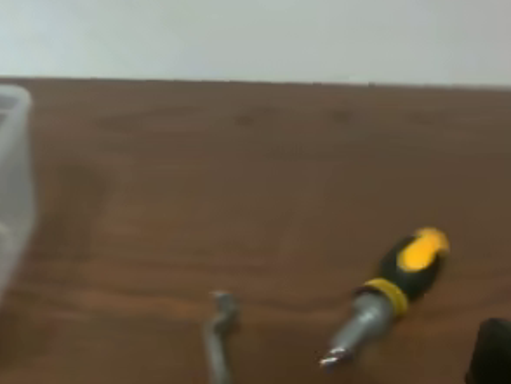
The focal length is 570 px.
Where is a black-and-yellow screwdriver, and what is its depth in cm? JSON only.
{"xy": [412, 264], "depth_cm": 33.0}
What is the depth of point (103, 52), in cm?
58.6
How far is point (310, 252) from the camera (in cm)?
37.4
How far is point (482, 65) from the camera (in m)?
0.562
